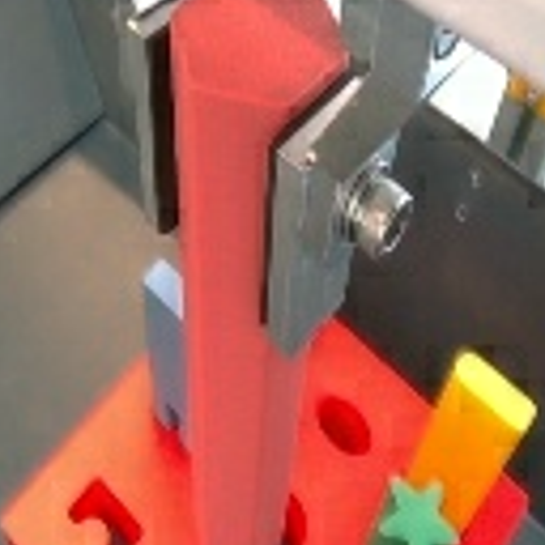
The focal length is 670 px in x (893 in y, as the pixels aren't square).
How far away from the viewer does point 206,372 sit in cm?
16.0

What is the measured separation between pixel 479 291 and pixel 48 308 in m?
0.312

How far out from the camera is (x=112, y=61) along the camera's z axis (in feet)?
1.887

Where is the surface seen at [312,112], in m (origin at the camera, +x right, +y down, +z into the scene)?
(0.007, -0.020, 0.120)

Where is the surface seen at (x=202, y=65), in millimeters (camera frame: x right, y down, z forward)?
(-13, -27, 120)

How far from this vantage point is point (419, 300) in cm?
46.8

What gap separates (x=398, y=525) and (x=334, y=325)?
0.184m

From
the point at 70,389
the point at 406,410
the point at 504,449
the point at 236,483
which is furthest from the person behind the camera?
the point at 70,389

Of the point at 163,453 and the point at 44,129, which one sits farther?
the point at 44,129

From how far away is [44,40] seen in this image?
57.8 centimetres

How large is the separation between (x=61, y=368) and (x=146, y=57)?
0.383 metres

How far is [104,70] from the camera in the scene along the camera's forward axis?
590 millimetres

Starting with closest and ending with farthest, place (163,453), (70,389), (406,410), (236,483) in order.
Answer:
(236,483)
(163,453)
(406,410)
(70,389)

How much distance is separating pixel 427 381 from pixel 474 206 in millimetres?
112

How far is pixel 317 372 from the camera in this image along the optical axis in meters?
0.444

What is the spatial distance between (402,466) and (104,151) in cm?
33.7

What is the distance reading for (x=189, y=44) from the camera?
0.122 metres

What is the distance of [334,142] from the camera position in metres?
0.111

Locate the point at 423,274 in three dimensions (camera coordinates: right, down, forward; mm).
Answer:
(100, 2, 458)

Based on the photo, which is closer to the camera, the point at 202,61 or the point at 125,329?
the point at 202,61

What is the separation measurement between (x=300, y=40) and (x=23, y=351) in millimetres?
414

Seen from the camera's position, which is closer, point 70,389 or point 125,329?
point 70,389

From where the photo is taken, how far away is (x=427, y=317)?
0.469 m
